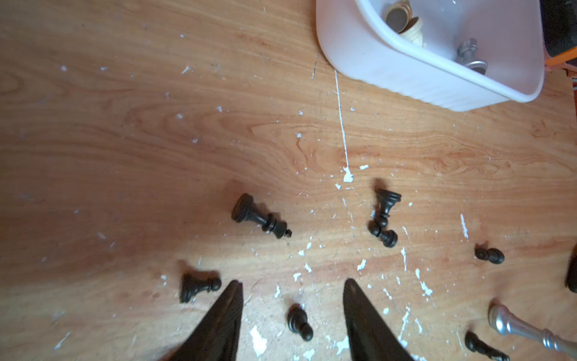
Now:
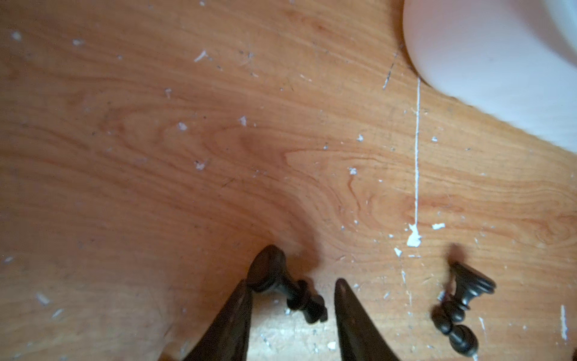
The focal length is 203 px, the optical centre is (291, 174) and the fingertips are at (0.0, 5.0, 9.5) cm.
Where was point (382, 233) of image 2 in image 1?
[325, 175]
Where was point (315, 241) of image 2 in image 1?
[279, 183]
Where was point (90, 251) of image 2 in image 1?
[128, 202]
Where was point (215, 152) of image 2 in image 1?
[203, 130]
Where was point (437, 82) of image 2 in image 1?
[344, 71]
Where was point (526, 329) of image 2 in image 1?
[438, 232]
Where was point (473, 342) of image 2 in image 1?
[393, 236]
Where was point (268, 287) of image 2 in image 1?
[244, 219]
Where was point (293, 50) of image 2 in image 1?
[247, 60]
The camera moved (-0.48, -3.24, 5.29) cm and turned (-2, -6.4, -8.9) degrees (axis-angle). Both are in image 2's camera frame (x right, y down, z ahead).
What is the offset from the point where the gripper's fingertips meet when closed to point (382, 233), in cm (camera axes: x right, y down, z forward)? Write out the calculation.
Match in image 1: (325, 175)
Lens distortion: small
With the camera's turn undone = (325, 175) rotated by (2, 6.4, 8.9) degrees = (349, 175)
Parallax in y = 175 - 233 = -58 px
Pixels from centre = 175 - 174 = 1 px
Depth = (focal length * move down - pixels from centre * move ahead) / parallax = (203 * (-3.24) - 1 * 5.29) / (-58) = (-657.72 - 5.29) / (-58) = -663.01 / (-58) = 11.4 cm
Right of the camera: about 5.1 cm
Down from the camera: about 3.1 cm
From the fingertips = (right, down, depth) - fingertips = (5.1, 3.1, 11.4) - (0.0, 5.0, 9.5) = (5.1, -1.9, 1.9) cm
Is that point where the fingertips would close? no
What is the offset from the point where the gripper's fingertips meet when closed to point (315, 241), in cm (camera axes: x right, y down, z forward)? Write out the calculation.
Match in image 1: (279, 183)
Lens distortion: small
With the camera's turn undone = (279, 183) rotated by (2, 6.4, 8.9) degrees = (301, 176)
Parallax in y = 176 - 241 = -65 px
Pixels from centre = 176 - 174 = 2 px
Depth = (focal length * move down - pixels from centre * move ahead) / parallax = (203 * (-3.24) - 2 * 5.29) / (-65) = (-657.72 - 10.58) / (-65) = -668.3 / (-65) = 10.3 cm
Right of the camera: about 1.2 cm
Down from the camera: about 3.2 cm
From the fingertips = (right, down, depth) - fingertips = (1.2, 3.2, 10.3) - (0.0, 5.0, 9.5) = (1.2, -1.8, 0.8) cm
Is that point where the fingertips would close? no
